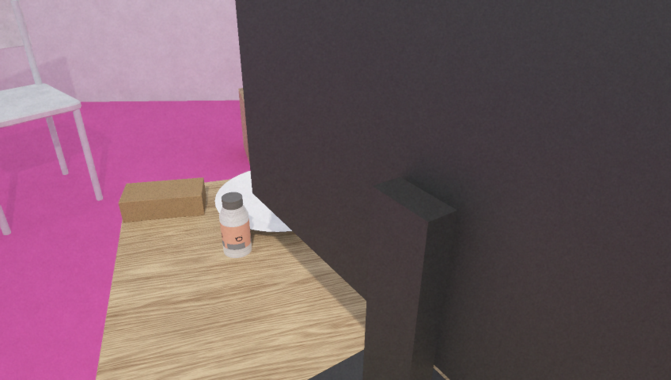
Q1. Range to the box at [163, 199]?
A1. 31.2 in

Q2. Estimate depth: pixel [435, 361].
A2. 14.5 in

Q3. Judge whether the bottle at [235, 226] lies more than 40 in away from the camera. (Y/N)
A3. N

